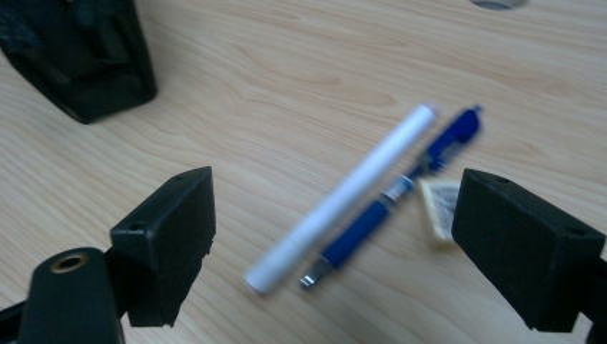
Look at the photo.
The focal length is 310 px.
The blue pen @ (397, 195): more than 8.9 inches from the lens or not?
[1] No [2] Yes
1
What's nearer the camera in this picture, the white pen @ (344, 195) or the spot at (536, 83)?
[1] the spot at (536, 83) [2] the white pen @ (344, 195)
2
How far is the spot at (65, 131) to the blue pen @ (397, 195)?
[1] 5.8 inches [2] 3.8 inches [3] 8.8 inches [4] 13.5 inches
3
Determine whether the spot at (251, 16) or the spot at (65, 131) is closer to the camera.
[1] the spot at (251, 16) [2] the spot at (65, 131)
2
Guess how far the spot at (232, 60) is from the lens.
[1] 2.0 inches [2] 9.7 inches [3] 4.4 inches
2
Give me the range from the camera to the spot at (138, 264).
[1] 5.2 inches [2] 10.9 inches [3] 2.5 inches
3
